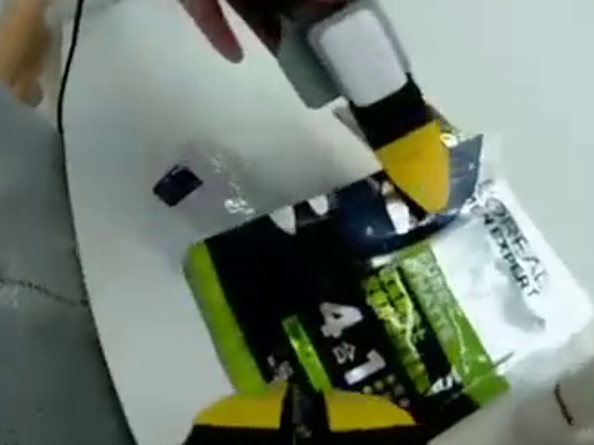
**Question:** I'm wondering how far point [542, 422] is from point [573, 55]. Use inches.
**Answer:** 16.2 inches

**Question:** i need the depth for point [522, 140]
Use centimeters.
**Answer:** 22.4 centimeters

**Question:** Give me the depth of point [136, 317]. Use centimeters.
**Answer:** 15.0 centimeters

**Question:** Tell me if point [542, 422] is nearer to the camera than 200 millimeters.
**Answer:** Yep

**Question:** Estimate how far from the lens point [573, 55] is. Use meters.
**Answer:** 0.325 meters

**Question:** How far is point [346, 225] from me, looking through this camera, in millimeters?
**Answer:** 152 millimeters

